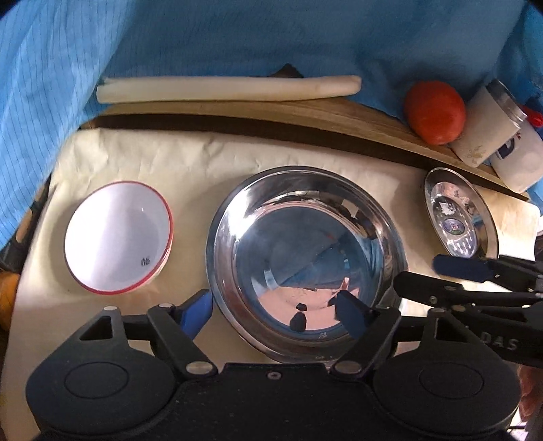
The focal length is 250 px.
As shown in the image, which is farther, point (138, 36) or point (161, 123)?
point (161, 123)

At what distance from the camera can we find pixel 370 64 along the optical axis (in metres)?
0.230

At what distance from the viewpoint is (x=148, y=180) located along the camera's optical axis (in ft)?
0.634

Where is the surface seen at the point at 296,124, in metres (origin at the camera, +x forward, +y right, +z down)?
(0.213, 0.020, -0.099)

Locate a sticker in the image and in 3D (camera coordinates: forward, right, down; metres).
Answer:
(453, 227), at (0.246, 0.212, -0.009)

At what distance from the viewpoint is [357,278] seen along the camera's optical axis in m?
0.189

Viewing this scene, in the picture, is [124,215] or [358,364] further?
[124,215]

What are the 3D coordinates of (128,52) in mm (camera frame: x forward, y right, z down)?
(154, -130, -163)

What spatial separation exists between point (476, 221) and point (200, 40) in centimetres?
38.2

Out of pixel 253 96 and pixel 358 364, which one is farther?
pixel 253 96

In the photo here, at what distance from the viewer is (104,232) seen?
0.536 ft

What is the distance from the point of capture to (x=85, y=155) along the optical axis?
188 millimetres

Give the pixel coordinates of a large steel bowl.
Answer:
(306,261)

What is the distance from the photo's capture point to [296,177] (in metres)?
0.196

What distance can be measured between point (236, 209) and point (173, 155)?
8.9 centimetres

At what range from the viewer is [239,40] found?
177 mm

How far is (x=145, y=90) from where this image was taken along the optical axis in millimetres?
163

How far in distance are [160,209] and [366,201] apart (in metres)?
0.161

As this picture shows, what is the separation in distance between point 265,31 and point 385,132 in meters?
0.153
